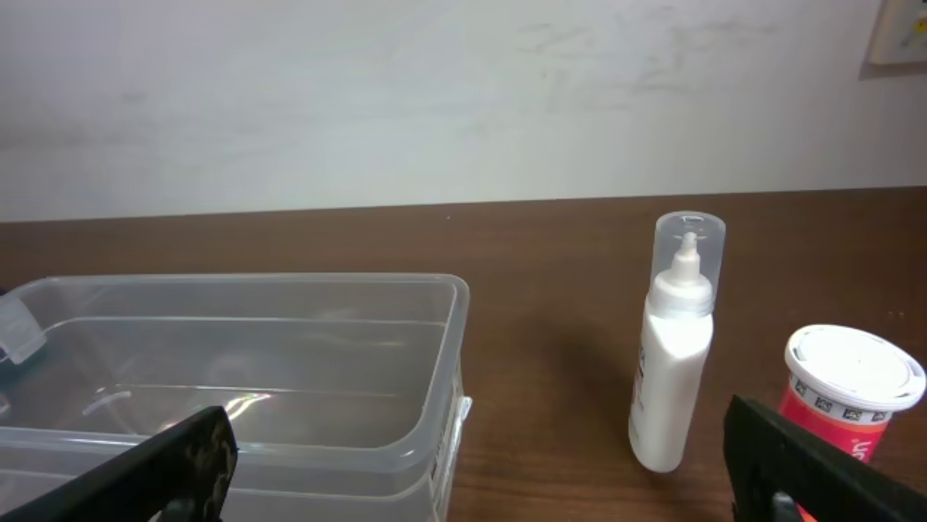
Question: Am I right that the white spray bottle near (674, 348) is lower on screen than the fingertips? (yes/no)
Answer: no

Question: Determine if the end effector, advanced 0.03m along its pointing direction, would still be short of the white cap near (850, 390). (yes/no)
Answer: yes

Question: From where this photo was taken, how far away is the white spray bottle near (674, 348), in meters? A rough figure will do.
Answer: 0.22m

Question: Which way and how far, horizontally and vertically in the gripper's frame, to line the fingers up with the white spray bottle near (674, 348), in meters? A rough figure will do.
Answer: right by 0.10m, down by 0.06m

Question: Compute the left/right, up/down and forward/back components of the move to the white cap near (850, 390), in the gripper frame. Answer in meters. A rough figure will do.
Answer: right by 0.15m, down by 0.05m, forward by 0.07m

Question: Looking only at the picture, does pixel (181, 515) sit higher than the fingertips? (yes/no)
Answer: no

